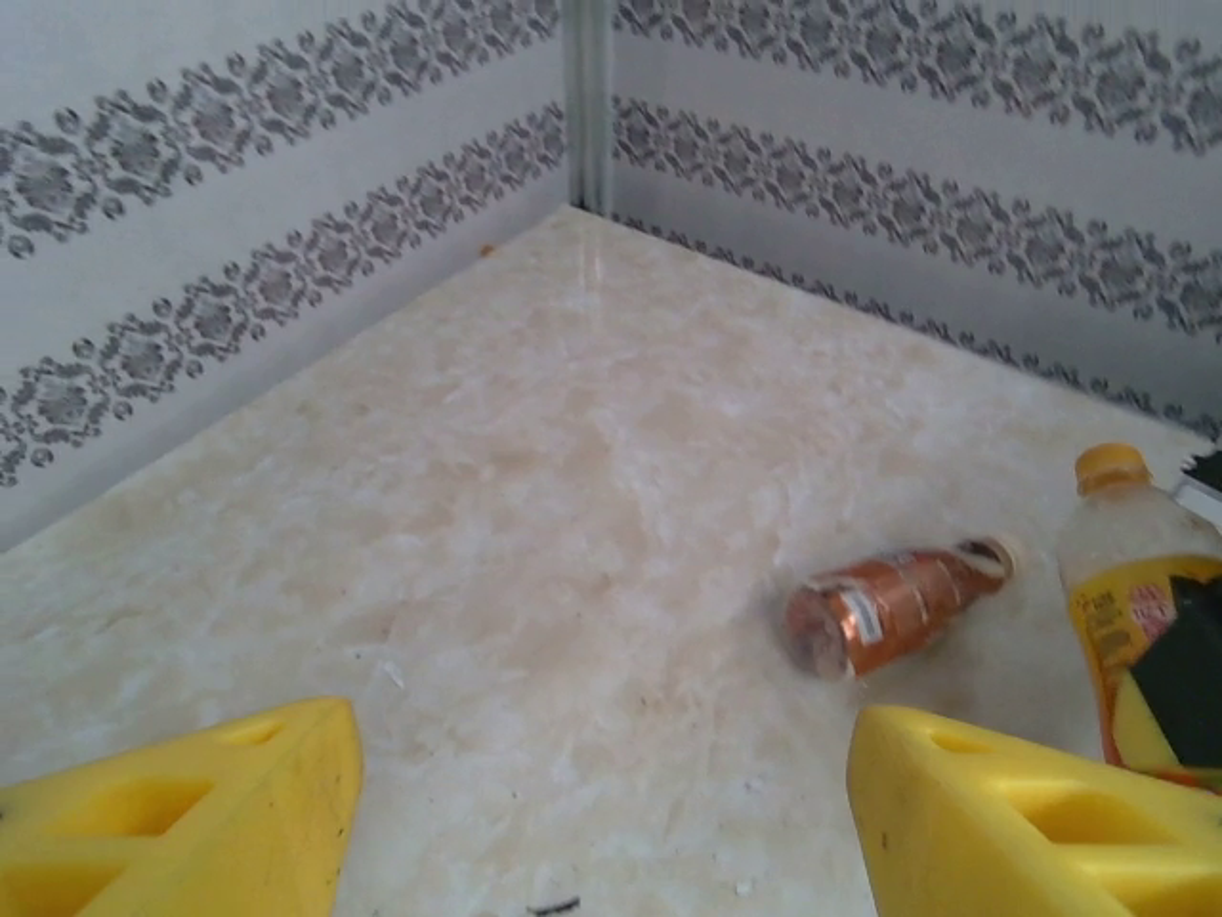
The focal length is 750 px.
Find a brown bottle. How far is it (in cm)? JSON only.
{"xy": [894, 604], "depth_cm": 40.5}
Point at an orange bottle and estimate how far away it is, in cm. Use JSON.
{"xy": [1131, 574], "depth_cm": 31.7}
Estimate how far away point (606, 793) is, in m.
0.395
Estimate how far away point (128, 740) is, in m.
0.418
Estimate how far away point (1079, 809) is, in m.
0.071
